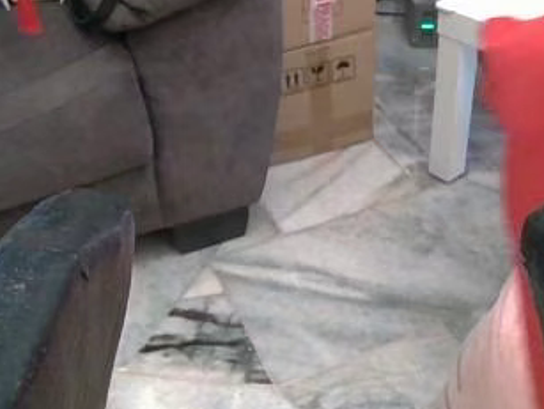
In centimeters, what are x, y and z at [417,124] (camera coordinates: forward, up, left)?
(143.5, 16.1, -29.2)

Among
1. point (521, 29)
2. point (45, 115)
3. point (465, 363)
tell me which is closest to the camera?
point (521, 29)

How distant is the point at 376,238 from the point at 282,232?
0.512ft

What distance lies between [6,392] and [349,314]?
1.028 m

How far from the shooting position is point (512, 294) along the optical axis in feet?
2.382

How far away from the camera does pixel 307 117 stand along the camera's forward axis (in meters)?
1.313

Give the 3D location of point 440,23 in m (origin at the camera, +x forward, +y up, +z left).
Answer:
(1.126, 0.287, -0.267)

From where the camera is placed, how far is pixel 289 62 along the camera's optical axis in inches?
48.94

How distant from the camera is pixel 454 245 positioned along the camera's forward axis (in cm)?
116.7

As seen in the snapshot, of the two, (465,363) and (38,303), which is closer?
(38,303)

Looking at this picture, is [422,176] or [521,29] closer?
[521,29]

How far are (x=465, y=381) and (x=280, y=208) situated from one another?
555 millimetres

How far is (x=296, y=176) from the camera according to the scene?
132.9 centimetres

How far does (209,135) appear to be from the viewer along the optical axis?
1.042 metres

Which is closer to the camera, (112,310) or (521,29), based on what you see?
(112,310)

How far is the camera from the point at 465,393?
2.538 feet

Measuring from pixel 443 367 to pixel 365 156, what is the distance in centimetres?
49.1

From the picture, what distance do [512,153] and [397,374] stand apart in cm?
68.9

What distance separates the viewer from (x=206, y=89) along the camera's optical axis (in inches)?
39.31

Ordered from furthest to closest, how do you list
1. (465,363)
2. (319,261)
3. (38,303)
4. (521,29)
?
(319,261)
(465,363)
(521,29)
(38,303)

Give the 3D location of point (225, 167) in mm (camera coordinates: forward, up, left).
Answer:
(1086, 57, 68)

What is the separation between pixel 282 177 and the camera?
1326 millimetres

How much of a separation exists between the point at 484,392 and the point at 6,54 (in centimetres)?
68.7
